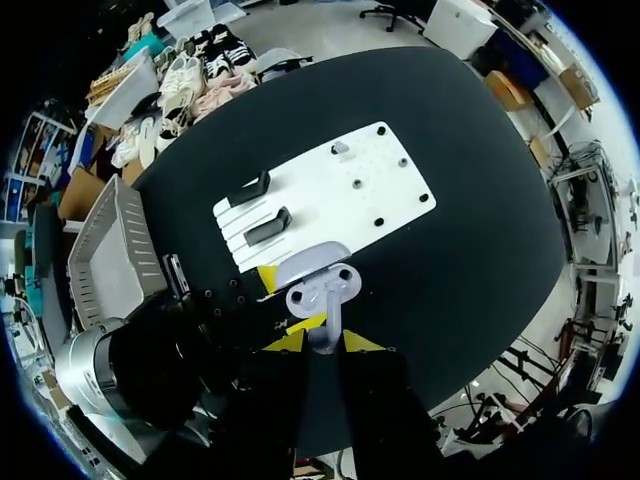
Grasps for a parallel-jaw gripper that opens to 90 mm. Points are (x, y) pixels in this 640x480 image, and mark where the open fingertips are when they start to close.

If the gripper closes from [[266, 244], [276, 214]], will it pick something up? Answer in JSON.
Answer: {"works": false, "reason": "finger_hits_object"}

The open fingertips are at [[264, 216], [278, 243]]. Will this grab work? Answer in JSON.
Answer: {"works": true}

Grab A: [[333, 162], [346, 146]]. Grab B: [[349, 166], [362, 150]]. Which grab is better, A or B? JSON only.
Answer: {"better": "A", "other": "slips"}

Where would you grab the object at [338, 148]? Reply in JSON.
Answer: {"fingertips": [[327, 148], [354, 158]]}

